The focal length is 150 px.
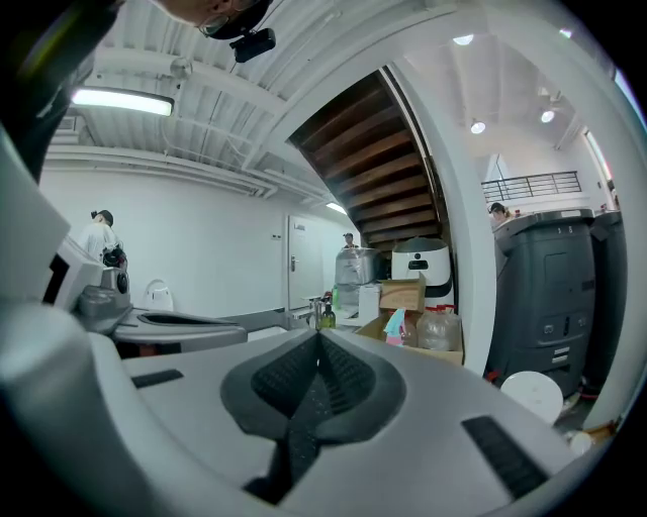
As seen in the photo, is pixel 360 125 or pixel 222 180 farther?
pixel 222 180

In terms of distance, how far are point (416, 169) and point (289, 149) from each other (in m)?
1.555

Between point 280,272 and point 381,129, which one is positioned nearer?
point 381,129

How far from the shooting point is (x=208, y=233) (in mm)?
2068

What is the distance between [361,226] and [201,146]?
2.823 metres

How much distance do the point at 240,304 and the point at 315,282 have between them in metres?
1.718

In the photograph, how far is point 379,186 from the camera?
187.2cm

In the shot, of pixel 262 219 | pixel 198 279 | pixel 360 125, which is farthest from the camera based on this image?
pixel 262 219

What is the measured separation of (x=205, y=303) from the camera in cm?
194.2

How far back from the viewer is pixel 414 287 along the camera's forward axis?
0.991 meters

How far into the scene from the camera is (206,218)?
2055 mm

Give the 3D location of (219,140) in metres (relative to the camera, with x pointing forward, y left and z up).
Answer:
(1.573, 1.437, 1.599)

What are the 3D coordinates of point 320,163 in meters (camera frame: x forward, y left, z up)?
(1.841, 0.034, 1.232)

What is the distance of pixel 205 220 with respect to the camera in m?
2.044

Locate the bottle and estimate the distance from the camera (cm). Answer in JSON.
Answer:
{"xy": [395, 326], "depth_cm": 28.9}

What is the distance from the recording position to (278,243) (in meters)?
2.934

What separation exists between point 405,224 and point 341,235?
234.4cm

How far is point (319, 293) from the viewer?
3549 millimetres
